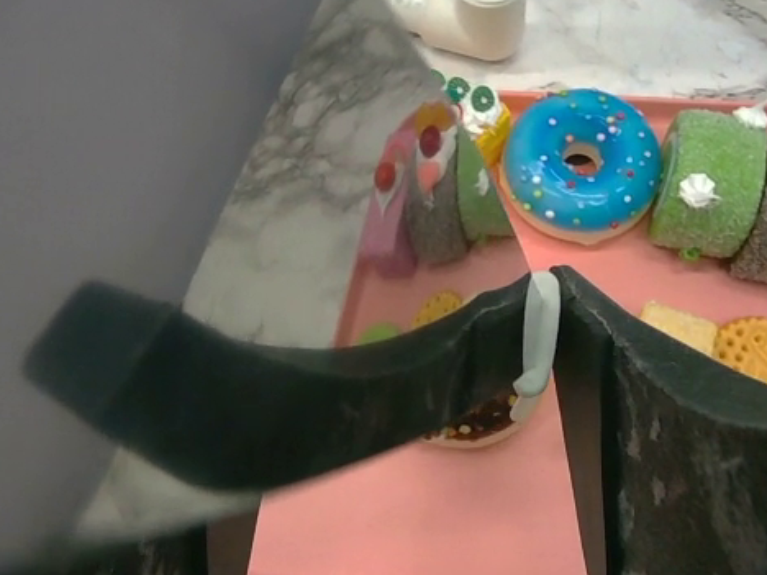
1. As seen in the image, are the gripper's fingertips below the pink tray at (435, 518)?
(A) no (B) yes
(A)
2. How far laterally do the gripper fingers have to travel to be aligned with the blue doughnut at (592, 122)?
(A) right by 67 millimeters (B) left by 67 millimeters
(A)
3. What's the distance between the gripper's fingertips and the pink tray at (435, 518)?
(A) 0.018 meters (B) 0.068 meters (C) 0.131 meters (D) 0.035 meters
(C)
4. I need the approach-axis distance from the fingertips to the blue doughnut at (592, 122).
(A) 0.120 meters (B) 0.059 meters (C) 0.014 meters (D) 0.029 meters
(A)
